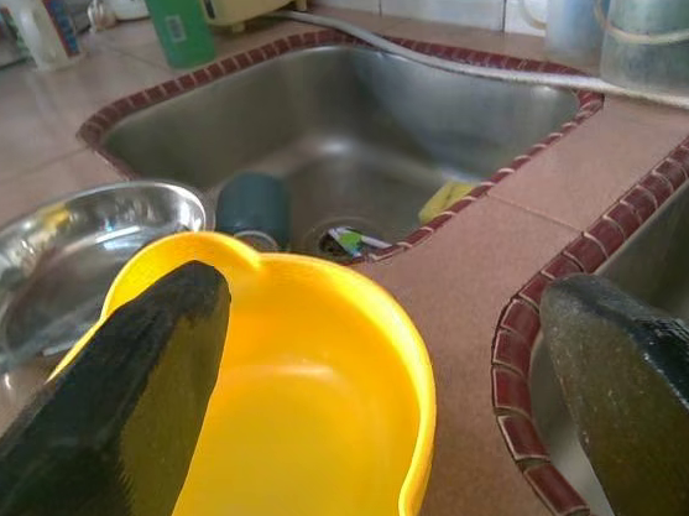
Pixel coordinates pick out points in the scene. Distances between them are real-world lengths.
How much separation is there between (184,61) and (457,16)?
31.7cm

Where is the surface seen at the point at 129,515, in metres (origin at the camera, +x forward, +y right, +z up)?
(0.064, -0.027, -0.033)

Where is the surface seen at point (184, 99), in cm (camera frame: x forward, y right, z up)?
(56.0, -17.8, 17.8)

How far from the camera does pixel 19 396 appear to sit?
8.90 inches

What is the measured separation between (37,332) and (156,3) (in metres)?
0.42

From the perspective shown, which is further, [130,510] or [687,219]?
[687,219]

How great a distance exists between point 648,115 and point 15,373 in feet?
1.34

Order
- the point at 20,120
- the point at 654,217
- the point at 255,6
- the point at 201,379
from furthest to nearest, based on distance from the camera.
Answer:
the point at 255,6
the point at 20,120
the point at 654,217
the point at 201,379

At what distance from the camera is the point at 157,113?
546 millimetres

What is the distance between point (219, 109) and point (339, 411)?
1.651ft

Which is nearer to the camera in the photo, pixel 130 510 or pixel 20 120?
pixel 130 510

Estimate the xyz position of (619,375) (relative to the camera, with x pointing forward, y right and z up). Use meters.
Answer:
(0.075, 0.042, -0.018)

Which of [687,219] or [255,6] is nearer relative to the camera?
[687,219]

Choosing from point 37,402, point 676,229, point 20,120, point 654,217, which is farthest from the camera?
point 20,120

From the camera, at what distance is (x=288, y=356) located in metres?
0.17

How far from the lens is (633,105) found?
1.158 feet

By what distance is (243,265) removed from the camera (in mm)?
164

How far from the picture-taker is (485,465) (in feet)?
0.56

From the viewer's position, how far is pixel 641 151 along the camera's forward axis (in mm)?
305

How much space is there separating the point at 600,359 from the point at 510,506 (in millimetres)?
102

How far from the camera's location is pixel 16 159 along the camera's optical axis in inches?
17.94

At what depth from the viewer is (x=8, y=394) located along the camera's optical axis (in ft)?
0.75

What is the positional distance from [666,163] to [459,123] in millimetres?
251
